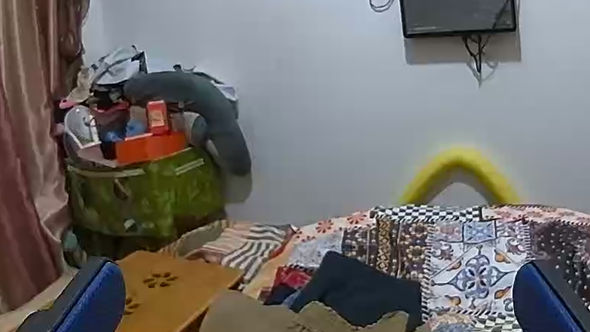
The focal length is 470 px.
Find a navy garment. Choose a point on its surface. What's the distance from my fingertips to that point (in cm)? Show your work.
Where the fingertips would meet: pixel (321, 264), depth ≈ 12.9 cm
Navy garment: pixel (360, 287), depth ≈ 72.8 cm
Ahead = object depth - fingertip depth = 72.8 - 12.9 = 59.9 cm
Right of the fingertips ≈ 6.9 cm
Down from the fingertips ≈ 21.0 cm
Distance = √(ahead² + right² + down²) = √(59.9² + 6.9² + 21.0²) = 63.8 cm
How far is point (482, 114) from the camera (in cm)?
158.3
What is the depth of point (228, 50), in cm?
192.4
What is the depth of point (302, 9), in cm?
176.3
